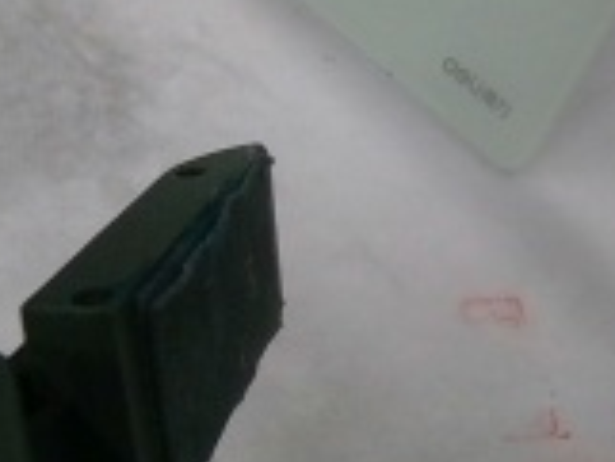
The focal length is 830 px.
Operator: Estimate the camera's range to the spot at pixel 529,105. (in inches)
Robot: 7.5 inches from the camera.
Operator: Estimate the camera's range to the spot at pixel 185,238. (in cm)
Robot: About 8.1 centimeters.
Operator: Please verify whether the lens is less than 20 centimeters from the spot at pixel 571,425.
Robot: Yes.
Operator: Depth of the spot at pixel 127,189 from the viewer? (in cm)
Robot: About 18.9 centimeters.
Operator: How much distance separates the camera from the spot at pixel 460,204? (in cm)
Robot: The spot at pixel 460,204 sits about 19.0 centimeters away.
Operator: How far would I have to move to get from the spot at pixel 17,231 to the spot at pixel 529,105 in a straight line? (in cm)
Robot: About 11.2 centimeters.
